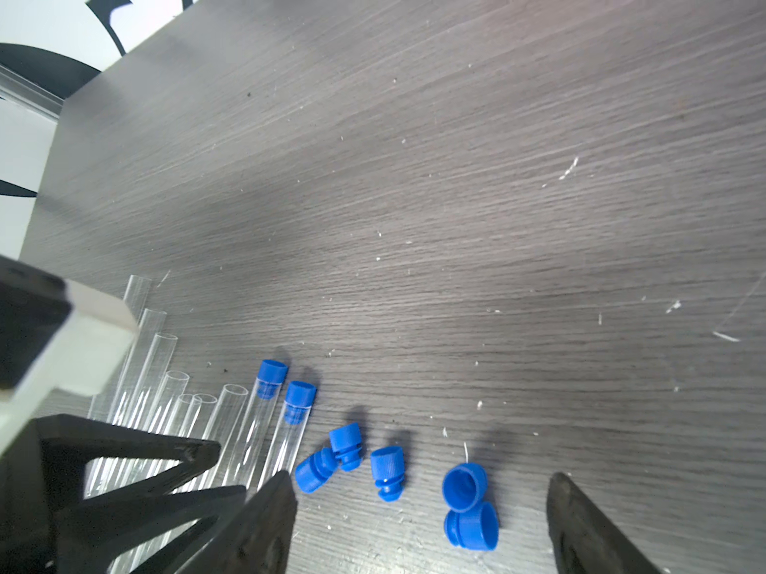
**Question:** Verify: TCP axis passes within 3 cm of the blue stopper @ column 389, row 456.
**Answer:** no

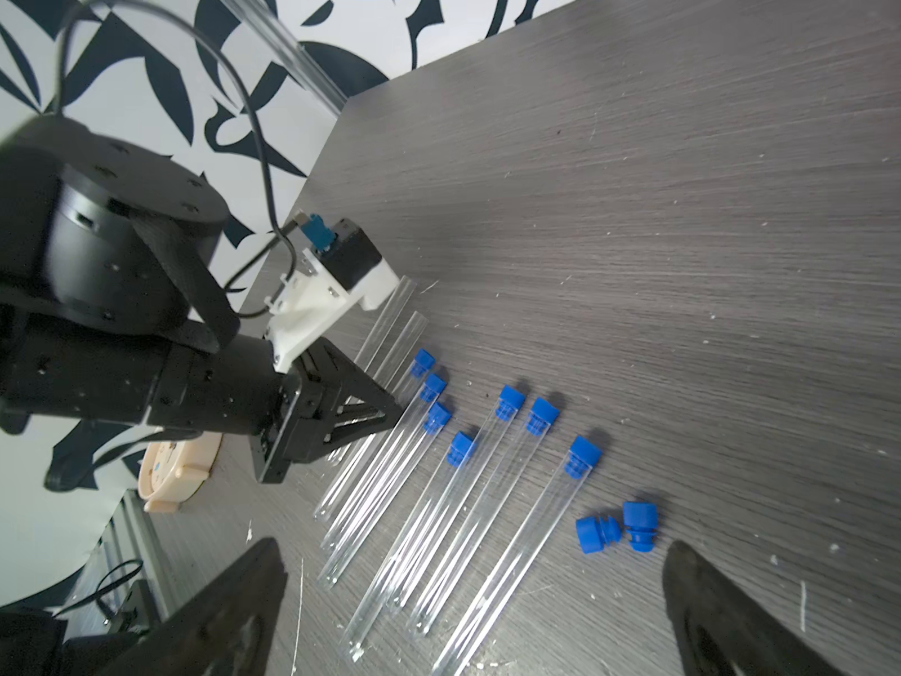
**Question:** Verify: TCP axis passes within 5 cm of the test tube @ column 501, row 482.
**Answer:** no

